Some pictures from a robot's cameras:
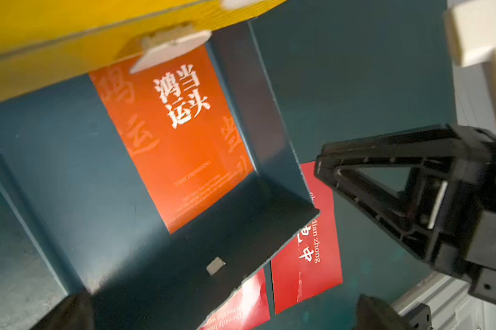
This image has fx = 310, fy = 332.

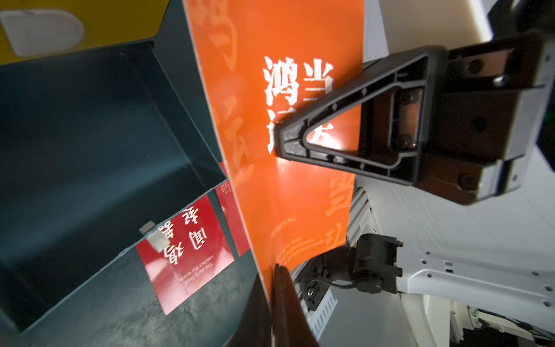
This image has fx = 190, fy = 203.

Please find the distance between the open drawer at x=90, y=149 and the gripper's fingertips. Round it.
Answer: 23 centimeters
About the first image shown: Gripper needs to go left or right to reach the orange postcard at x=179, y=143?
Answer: Left
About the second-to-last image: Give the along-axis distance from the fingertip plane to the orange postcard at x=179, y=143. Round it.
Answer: 17 centimeters
